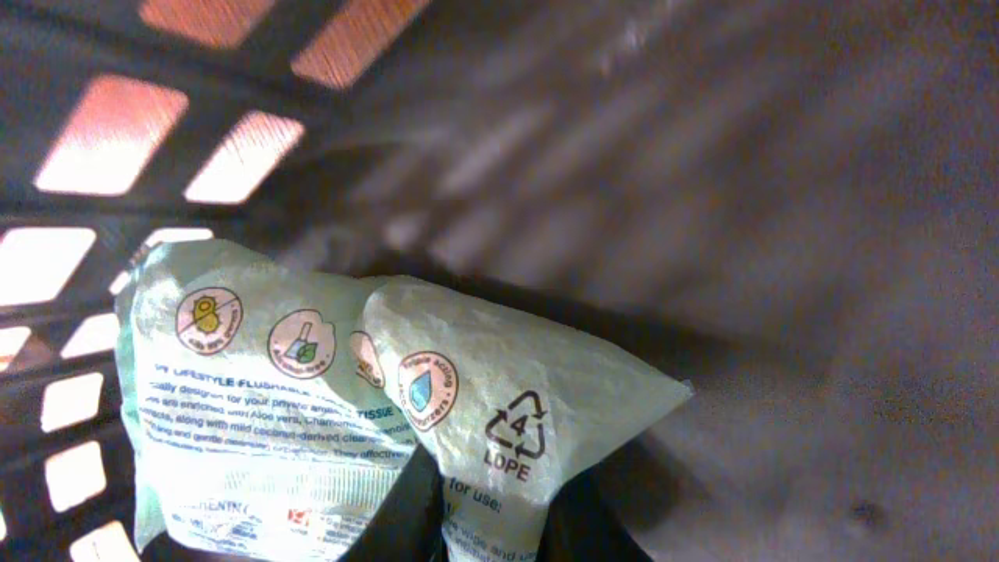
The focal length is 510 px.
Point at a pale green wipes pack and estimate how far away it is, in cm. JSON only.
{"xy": [525, 397], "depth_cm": 7.7}
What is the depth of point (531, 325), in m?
0.086
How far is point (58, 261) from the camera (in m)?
0.096
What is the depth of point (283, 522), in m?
0.097
